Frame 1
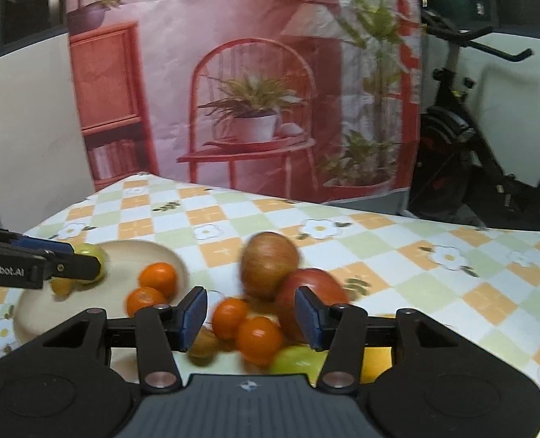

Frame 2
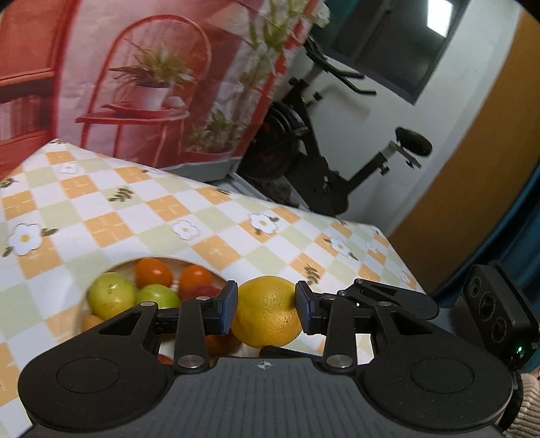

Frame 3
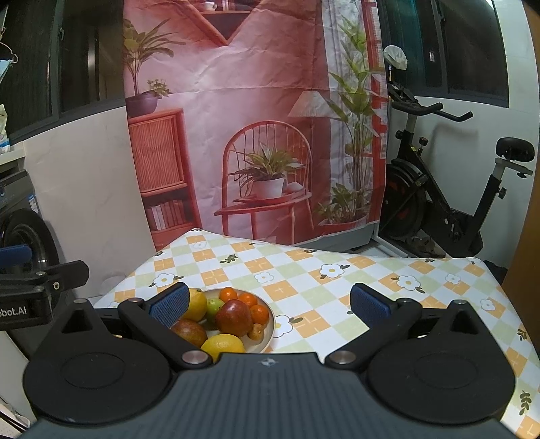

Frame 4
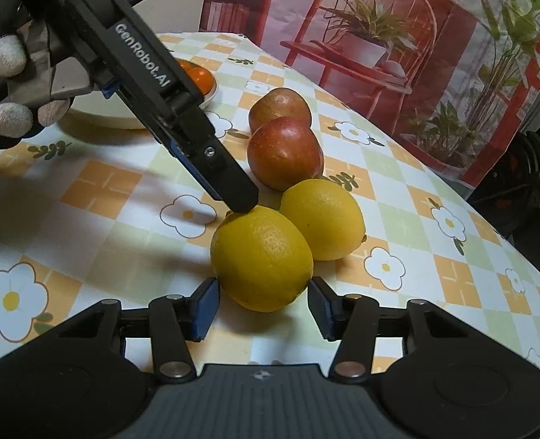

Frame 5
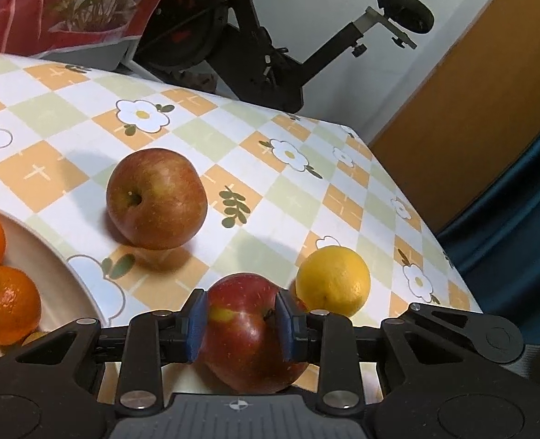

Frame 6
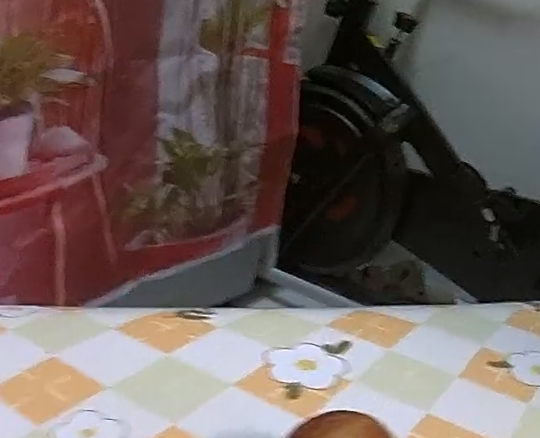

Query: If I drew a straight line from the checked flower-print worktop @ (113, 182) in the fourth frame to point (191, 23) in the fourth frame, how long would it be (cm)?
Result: 115.5 cm
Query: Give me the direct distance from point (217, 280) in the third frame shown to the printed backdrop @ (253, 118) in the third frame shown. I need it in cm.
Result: 66.1 cm
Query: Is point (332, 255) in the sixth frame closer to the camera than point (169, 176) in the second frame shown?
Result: no
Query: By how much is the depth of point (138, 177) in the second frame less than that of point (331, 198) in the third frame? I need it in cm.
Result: 82.7 cm
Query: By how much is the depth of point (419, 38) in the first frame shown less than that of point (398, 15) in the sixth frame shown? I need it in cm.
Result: 29.2 cm
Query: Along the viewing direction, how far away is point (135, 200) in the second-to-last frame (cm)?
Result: 18.8 cm
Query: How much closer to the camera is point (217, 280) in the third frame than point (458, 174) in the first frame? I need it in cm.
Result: 52.7 cm
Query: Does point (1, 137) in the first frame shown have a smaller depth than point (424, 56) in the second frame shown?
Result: yes
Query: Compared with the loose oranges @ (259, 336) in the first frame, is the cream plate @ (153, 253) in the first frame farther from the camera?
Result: yes
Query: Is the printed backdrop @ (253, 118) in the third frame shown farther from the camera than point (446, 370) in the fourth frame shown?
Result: yes
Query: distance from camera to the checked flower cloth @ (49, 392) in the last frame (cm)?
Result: 35.2 cm
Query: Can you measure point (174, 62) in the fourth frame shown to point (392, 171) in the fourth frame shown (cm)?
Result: 31.3 cm
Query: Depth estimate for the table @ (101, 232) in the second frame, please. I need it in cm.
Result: 27.7 cm
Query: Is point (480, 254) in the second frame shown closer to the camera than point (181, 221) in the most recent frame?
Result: yes
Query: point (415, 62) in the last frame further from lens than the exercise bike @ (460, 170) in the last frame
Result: yes
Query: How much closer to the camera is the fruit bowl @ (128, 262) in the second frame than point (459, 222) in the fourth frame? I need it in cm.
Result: 7.8 cm
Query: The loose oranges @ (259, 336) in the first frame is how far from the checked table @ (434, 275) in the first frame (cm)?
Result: 21.6 cm
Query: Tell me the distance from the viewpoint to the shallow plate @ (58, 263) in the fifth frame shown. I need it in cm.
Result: 14.6 cm
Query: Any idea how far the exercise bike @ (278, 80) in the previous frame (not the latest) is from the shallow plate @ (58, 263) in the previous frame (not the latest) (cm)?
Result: 111.0 cm
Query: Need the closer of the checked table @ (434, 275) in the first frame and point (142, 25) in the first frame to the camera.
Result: the checked table @ (434, 275) in the first frame
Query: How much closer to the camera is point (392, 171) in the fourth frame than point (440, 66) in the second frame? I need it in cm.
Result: 61.6 cm
